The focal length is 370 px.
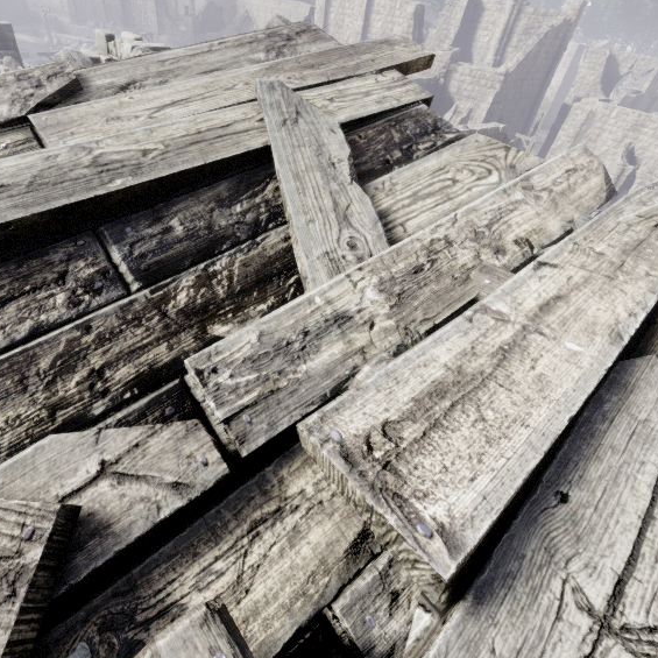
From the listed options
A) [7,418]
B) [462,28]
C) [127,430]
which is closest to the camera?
[127,430]

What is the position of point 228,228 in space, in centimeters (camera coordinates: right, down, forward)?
(-66, -66, 238)

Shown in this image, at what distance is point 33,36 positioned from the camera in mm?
45578

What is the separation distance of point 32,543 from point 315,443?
1.02 metres

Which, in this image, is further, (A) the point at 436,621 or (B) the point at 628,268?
(B) the point at 628,268

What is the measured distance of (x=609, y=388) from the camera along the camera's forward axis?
1.57 m

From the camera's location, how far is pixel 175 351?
194 centimetres

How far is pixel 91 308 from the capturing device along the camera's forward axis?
6.53 feet

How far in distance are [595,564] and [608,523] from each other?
0.15m

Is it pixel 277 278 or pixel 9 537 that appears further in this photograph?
pixel 277 278

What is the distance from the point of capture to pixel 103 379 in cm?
182

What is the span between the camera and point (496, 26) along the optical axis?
111 ft

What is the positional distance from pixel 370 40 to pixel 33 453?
4.67m

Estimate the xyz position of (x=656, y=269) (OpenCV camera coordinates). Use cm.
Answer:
(182, -34, 212)

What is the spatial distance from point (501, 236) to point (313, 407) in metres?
1.79

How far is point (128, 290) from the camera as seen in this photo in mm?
2072

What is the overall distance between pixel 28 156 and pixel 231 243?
136 cm

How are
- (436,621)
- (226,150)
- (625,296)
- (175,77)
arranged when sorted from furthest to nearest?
(175,77)
(226,150)
(625,296)
(436,621)

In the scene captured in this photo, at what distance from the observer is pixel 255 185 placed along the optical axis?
2.61 metres

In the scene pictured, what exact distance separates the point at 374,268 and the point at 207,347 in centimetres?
103

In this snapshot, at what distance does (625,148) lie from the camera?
2336cm

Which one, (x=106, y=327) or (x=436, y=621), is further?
(x=106, y=327)

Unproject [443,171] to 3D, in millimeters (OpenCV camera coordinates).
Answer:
(887, -1234, 2887)
